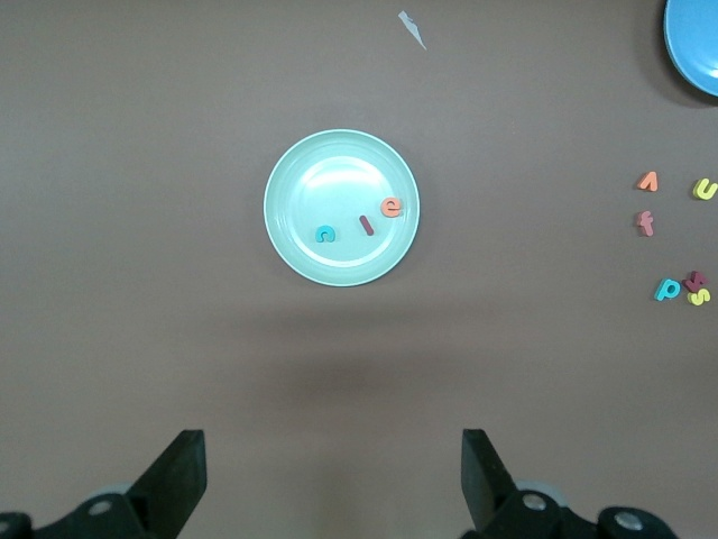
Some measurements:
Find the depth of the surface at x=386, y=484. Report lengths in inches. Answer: around 24.9 in
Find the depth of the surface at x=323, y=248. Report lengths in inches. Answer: around 22.7 in
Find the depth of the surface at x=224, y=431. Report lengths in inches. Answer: around 24.5 in
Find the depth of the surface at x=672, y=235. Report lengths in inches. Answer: around 22.8 in
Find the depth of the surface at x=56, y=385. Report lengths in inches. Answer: around 24.1 in
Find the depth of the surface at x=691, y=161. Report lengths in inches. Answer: around 22.3 in
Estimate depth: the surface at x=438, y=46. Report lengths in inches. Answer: around 21.5 in
